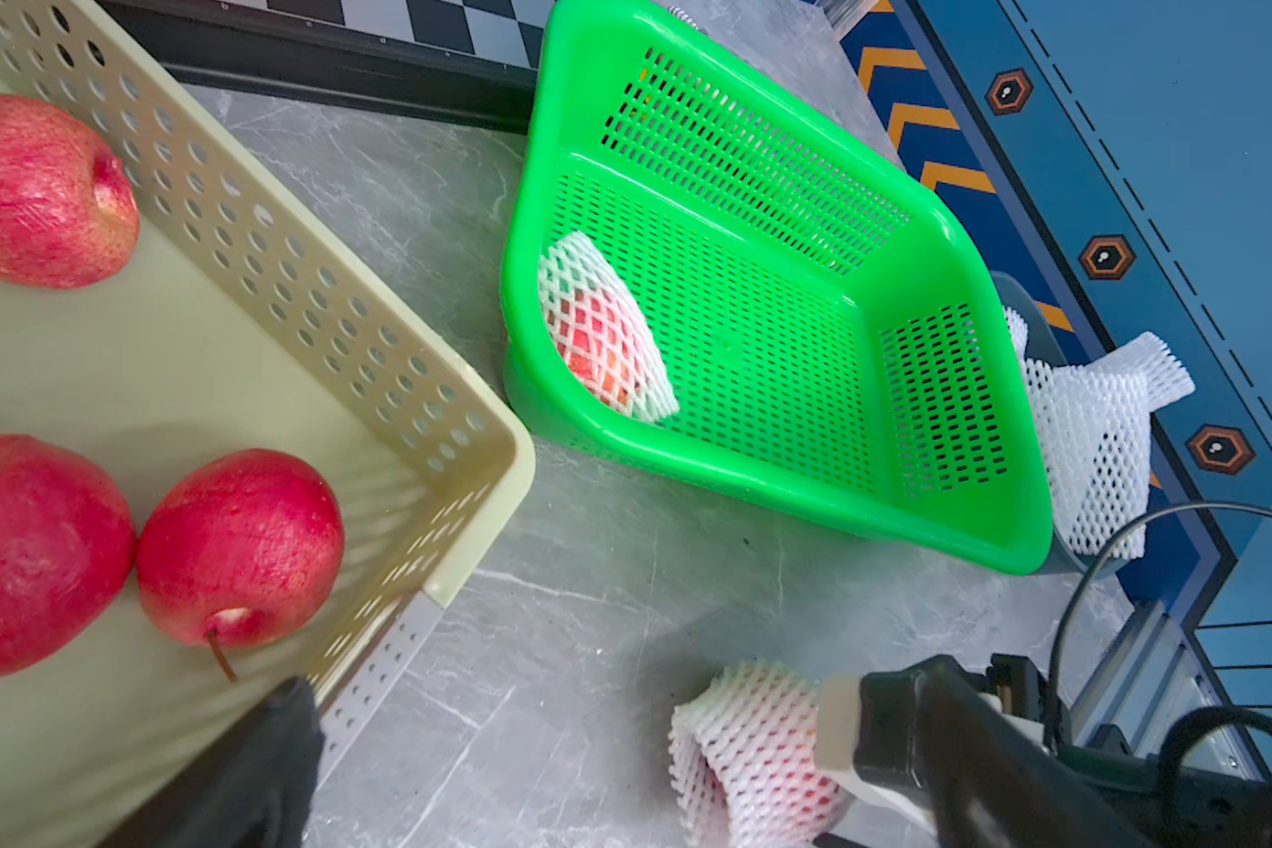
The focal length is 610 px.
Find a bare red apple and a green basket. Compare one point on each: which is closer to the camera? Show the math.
Bare red apple: at (242, 535), depth ≈ 19.0 cm
Green basket: at (803, 272), depth ≈ 50.5 cm
Comparison: 19.0 < 50.5
Closer: bare red apple
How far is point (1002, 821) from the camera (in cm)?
7.9
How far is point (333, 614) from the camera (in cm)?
24.1
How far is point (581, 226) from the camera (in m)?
0.395
